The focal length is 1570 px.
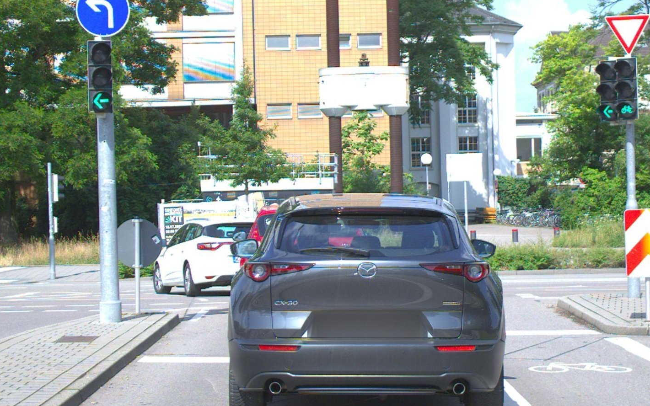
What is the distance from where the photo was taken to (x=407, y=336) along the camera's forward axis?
9432mm

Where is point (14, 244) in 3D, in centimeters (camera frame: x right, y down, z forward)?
(-1184, 156, 5982)

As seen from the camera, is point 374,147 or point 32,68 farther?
point 374,147

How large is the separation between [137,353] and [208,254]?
45.4 ft

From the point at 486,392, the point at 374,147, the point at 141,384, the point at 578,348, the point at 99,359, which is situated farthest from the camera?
the point at 374,147

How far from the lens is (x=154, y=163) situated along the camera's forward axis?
58.7 meters

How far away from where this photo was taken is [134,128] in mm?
58750

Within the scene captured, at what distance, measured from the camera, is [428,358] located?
9280mm

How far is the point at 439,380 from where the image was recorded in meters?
9.30

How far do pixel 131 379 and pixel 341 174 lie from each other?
5422 cm

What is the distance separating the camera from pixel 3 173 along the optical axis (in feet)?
182

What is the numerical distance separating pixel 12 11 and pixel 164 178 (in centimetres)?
1136

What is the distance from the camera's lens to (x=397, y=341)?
9363 millimetres

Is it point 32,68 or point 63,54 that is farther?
point 63,54

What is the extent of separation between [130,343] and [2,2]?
40968mm

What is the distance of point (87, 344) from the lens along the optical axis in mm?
14933

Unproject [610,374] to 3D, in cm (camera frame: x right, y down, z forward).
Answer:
(246, 147, 1347)

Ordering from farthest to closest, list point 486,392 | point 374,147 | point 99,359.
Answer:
point 374,147 > point 99,359 > point 486,392

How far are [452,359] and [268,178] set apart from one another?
36.4 meters

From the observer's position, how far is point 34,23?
55.7 m

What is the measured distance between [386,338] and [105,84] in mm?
48721

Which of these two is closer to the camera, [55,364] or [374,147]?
[55,364]

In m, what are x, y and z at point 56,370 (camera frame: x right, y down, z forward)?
(-2.19, 1.35, 12.76)
